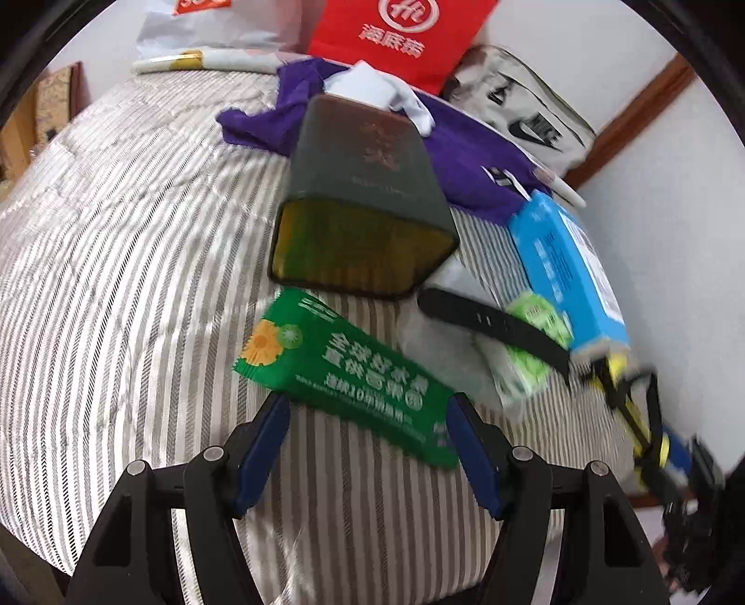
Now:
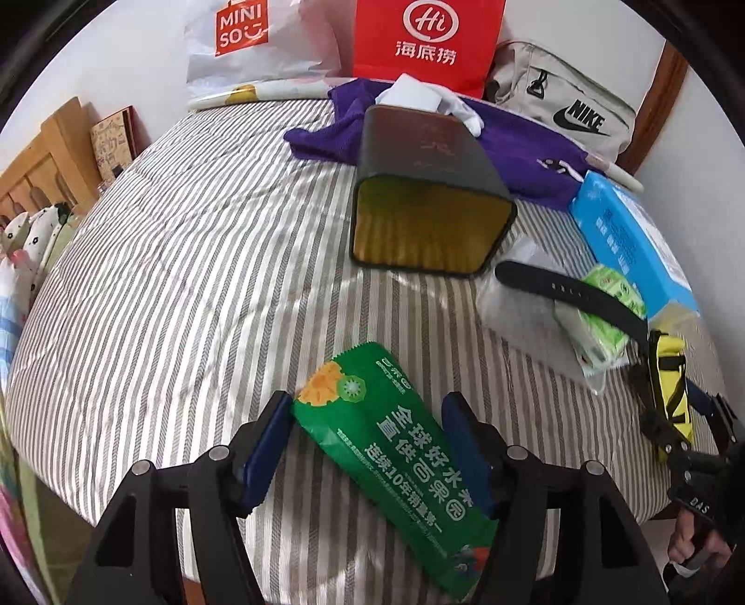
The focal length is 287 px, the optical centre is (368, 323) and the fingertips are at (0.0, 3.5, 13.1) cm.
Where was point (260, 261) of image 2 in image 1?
[171, 271]
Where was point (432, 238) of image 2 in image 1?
[359, 260]
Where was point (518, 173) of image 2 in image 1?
[461, 184]
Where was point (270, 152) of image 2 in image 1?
[200, 132]
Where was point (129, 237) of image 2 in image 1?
[43, 228]
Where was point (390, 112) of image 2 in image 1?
[336, 106]
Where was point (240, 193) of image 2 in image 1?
[161, 180]
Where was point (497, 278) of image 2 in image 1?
[419, 307]
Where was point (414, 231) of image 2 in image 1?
[341, 252]
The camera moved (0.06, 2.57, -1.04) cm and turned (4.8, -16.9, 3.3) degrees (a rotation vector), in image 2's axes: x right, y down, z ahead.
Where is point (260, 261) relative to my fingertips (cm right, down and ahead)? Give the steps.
Match in image 1: (171, 271)
Lens distortion: significant, but it mostly cancels in the depth
With the camera's turn undone = (171, 271) rotated by (-4.8, 16.9, -3.3) degrees = (277, 309)
Shift in y = 309 - 261 = 48 px
Pixels from centre = 309 - 323 = -14 px
Depth = (focal length × move down - pixels from centre × move ahead) / shift = (287 × 2.57 - (-14) × (-1.04)) / 48 = (737.59 - 14.56) / 48 = 723.03 / 48 = 15.1 cm
Right of the camera ≈ -6.1 cm
Down from the camera ≈ -3.5 cm
From the fingertips = (right, down, depth) - fingertips = (-6.1, -3.5, 15.1) - (0.0, 3.5, 13.1) = (-6.1, -7.0, 2.0) cm
If I closed now, would that point be between the fingertips? no
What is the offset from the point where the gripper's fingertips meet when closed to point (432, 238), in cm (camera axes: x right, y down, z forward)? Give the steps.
Match in image 1: (359, 260)
Lens distortion: too large to triangulate
Estimated depth ≈ 14.0 cm
Right of the camera ≈ 3.3 cm
Down from the camera ≈ -4.4 cm
From the fingertips = (right, down, depth) - fingertips = (3.3, -4.4, 14.0) - (0.0, 3.5, 13.1) = (3.3, -7.9, 0.9) cm
If I closed now, would that point be between the fingertips? no
